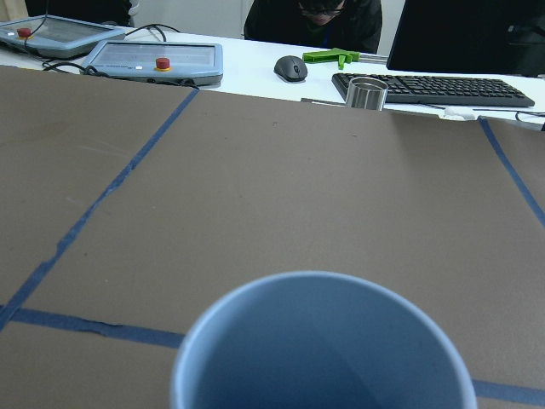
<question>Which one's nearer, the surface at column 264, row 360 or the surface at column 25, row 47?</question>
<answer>surface at column 264, row 360</answer>
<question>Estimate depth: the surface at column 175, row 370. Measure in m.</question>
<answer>0.114</answer>
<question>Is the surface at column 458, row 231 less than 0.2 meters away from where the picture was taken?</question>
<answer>no</answer>
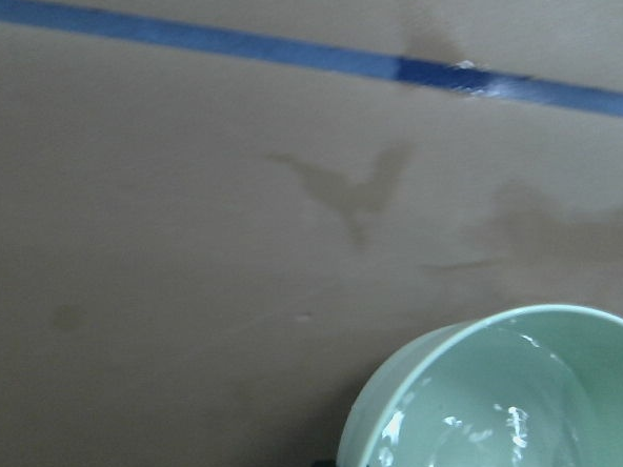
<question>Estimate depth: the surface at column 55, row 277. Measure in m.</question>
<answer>0.166</answer>
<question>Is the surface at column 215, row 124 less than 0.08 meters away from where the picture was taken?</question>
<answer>no</answer>
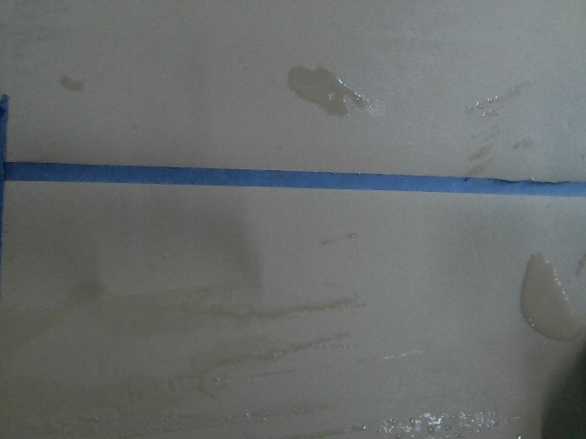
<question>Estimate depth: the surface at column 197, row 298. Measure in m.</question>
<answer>0.239</answer>
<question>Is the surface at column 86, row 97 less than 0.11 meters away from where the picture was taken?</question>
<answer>no</answer>
